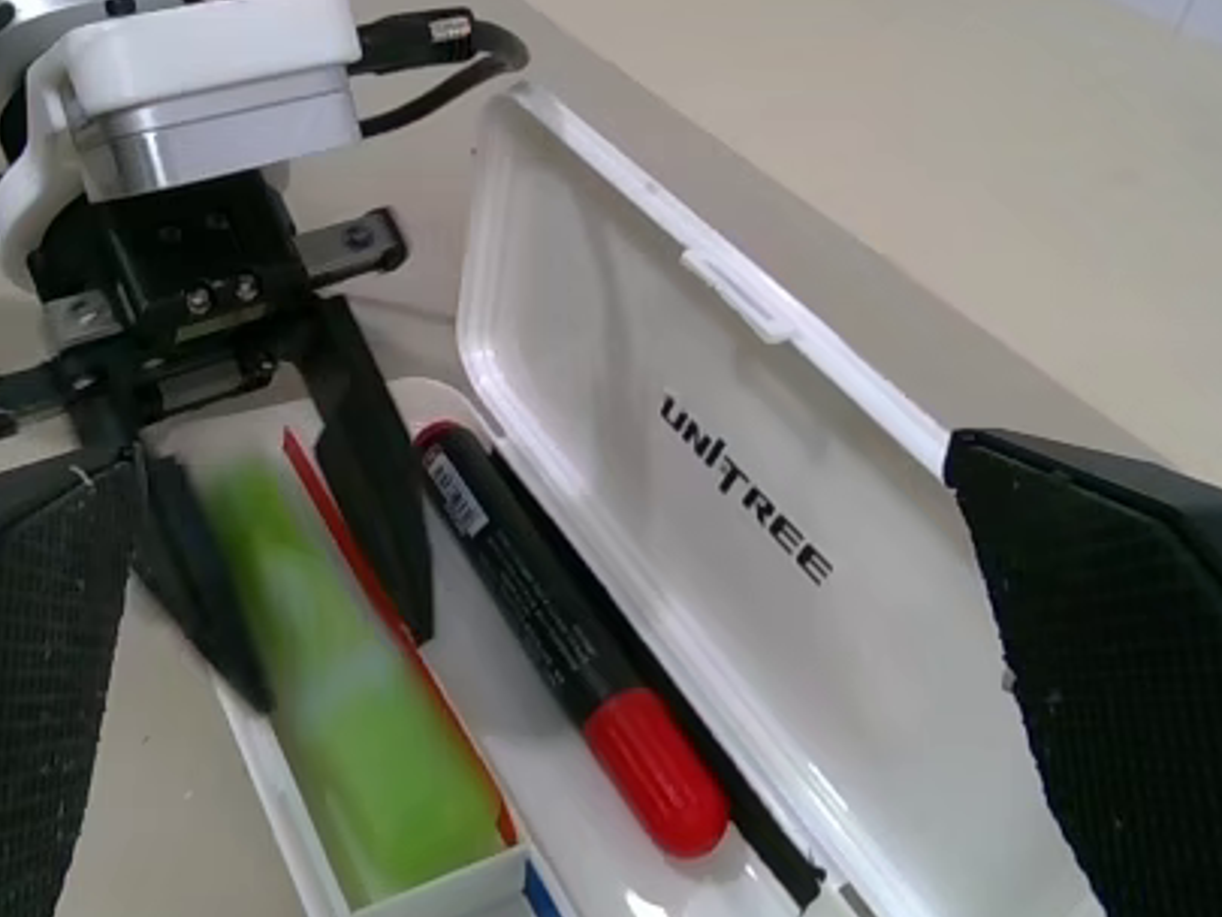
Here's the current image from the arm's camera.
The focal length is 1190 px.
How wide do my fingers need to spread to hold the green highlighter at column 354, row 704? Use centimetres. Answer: 3.1 centimetres
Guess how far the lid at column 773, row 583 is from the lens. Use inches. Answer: 9.3 inches
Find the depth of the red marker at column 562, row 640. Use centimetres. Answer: 25.9 centimetres
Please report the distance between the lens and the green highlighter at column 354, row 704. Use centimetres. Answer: 25.2 centimetres
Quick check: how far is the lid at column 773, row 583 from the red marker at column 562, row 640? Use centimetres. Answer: 4.8 centimetres
